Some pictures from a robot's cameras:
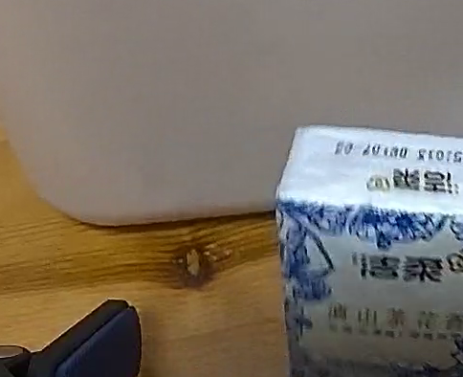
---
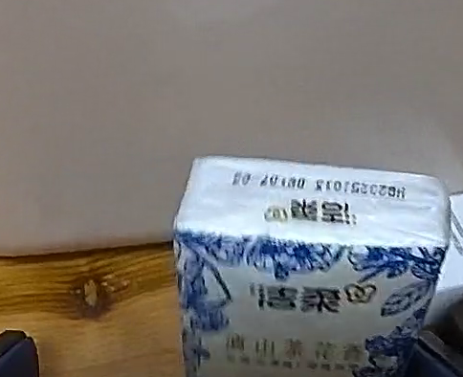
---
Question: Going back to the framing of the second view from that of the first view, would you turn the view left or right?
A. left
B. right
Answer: B

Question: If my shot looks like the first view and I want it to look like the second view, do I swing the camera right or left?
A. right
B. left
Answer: A

